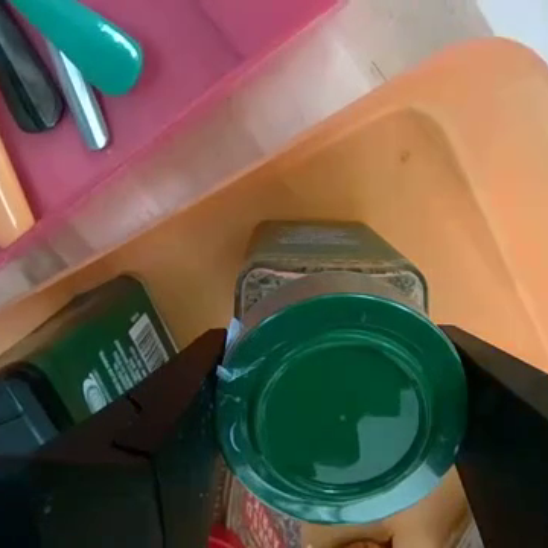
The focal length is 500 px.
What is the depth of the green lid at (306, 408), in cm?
8.7
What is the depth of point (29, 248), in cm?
18.8
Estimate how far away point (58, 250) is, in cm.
18.9
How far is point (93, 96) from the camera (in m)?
0.171
